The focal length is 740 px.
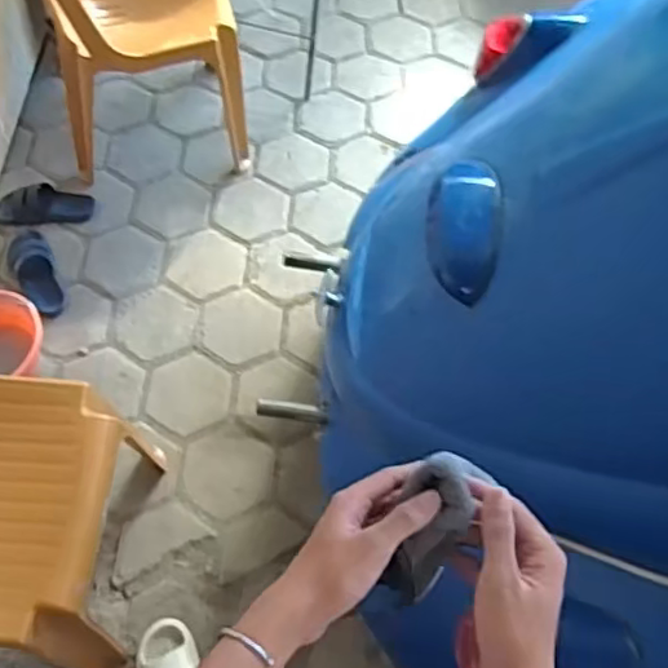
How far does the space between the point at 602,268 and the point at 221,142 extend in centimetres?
121.2

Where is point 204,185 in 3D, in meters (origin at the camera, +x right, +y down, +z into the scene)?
(-0.337, -0.388, 1.880)

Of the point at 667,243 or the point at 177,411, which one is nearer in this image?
the point at 667,243

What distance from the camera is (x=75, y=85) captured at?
1.622m

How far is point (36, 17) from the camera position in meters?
1.860

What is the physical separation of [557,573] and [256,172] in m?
1.541

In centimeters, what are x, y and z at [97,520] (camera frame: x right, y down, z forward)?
(-36.2, 28.1, 112.2)

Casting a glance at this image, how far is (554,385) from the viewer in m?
1.082

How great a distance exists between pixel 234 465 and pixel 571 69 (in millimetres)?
974

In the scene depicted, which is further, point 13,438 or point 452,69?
point 452,69

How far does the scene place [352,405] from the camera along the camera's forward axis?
51.75 inches

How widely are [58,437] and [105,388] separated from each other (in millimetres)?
468

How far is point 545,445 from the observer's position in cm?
109.5

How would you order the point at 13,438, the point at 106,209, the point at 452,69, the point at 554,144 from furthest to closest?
1. the point at 452,69
2. the point at 106,209
3. the point at 13,438
4. the point at 554,144

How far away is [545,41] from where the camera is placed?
4.433 feet

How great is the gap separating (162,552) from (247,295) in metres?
0.607

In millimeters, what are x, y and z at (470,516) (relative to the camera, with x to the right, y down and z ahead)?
(95, 127, 540)

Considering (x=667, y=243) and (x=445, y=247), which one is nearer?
(x=667, y=243)

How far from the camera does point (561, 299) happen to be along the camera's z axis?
1.056 metres

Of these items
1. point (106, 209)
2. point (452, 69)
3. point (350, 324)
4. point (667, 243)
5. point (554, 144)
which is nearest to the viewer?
point (667, 243)

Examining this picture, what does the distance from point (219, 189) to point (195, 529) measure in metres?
0.856

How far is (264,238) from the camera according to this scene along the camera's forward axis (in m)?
1.814

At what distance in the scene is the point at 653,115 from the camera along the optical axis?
3.043 ft
